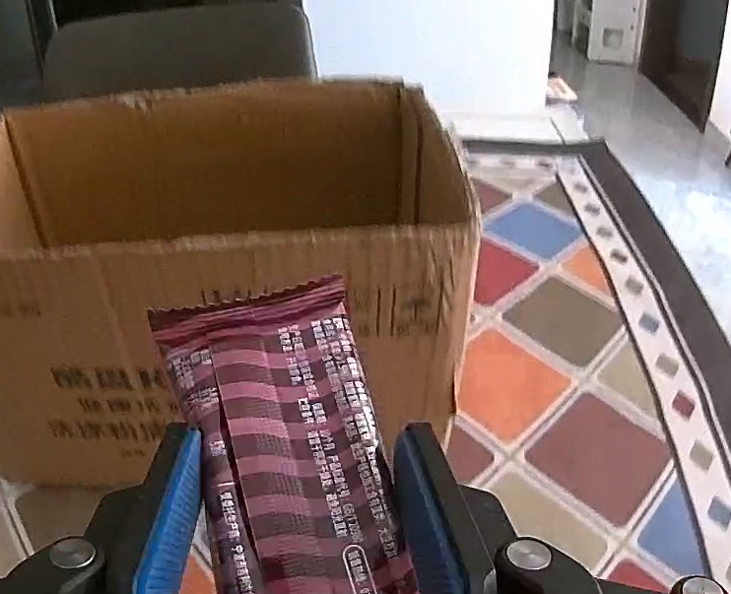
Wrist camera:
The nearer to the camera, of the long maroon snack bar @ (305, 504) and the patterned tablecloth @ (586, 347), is the long maroon snack bar.
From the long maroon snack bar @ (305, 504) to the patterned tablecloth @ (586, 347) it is 29.6 cm.
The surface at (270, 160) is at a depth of 32.2 cm.
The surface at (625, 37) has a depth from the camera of 309.7 cm.
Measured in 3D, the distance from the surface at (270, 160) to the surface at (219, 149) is 2.9 cm.
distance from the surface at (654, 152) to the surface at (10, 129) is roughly 250.0 cm
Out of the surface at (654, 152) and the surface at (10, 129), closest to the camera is the surface at (10, 129).
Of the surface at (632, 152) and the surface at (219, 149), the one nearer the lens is the surface at (219, 149).
